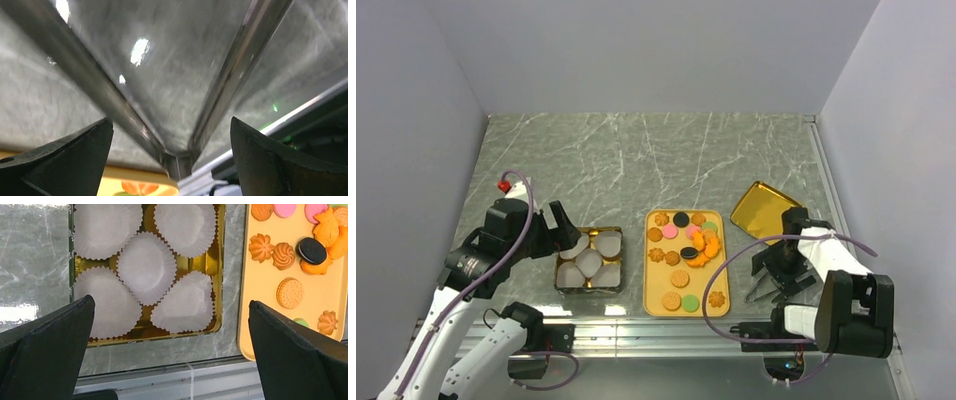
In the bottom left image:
left or right from the gripper to the tin at x=218, y=277 ... right
forward reach from fingertips to the tin at x=218, y=277 (centimeters) ... 12.6
